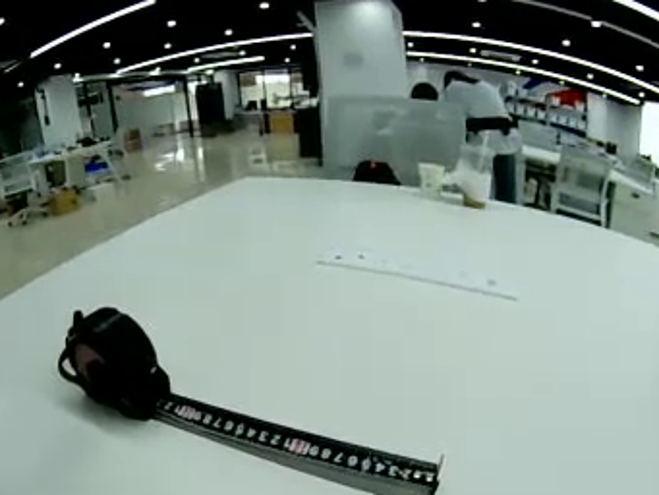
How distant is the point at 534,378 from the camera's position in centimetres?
36.6

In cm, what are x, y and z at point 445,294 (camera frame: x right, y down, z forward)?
(15.5, 5.6, 52.6)

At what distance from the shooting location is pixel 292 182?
3.864 feet

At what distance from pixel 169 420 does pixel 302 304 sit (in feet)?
0.754

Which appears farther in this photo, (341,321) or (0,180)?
(0,180)

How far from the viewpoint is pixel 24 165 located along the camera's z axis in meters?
3.759

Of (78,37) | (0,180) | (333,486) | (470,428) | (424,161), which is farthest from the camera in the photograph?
(78,37)

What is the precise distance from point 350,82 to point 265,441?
5.718 m

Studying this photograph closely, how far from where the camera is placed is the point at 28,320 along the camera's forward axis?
43.3cm

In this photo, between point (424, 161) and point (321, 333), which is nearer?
point (321, 333)

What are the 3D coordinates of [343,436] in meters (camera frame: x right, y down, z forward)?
(0.015, 0.141, 0.288)

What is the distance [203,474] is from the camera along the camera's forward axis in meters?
0.241

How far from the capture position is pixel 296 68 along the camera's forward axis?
18.564 feet

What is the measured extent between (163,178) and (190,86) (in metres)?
1.570

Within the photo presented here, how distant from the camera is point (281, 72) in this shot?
5621 mm

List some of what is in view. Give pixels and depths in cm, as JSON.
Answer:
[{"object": "blade", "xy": [308, 443], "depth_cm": 26.7}]

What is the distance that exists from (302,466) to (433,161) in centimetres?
111.2

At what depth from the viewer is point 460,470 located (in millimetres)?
259
